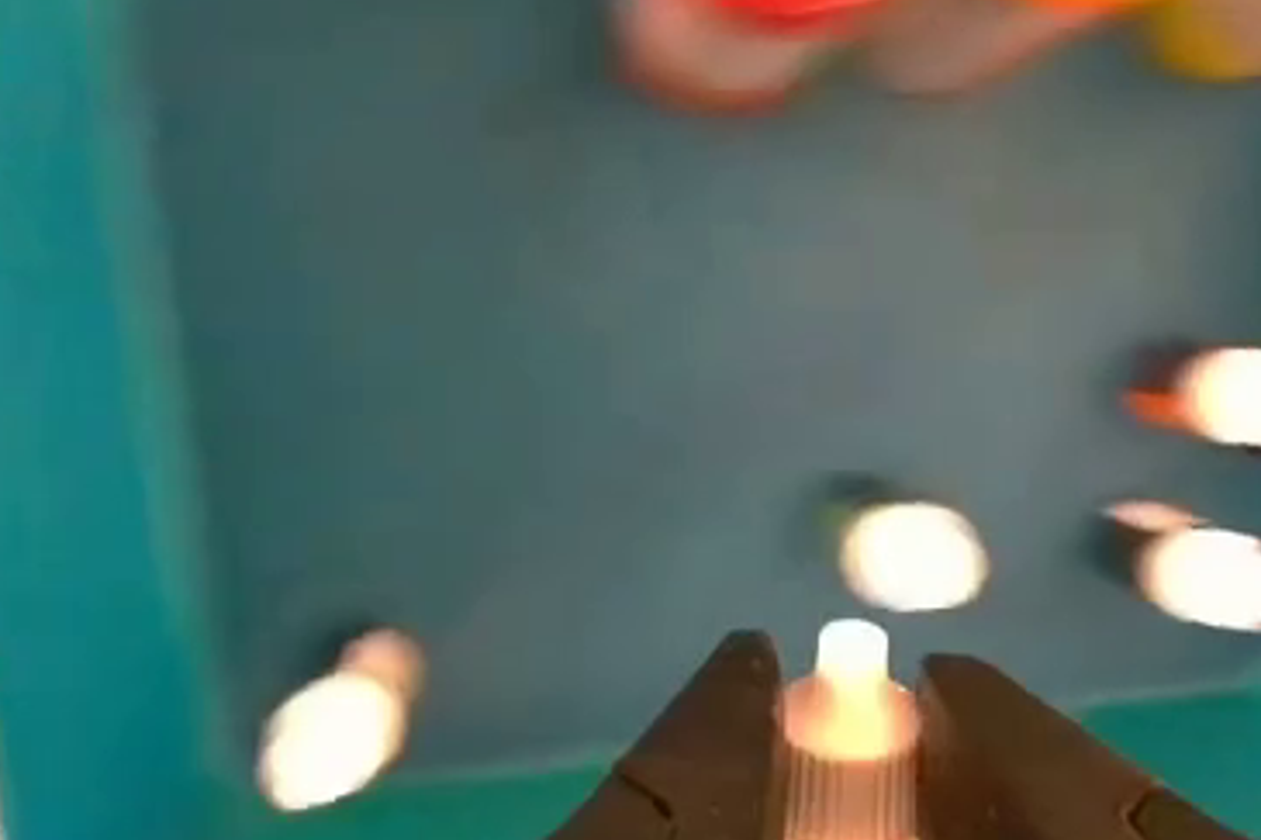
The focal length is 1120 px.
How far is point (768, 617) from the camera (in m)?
0.23
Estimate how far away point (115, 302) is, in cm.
19.7
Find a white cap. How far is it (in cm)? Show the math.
Location: (913, 554)
Endpoints: (913, 502), (913, 610)
Size in the image = 610 - 502 = 108 px
Real size ≈ 2.0 cm
Distance = focal length * real size / size in the image = 1120 * 2.0 / 108 = 20.7 cm
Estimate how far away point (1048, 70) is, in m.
0.22
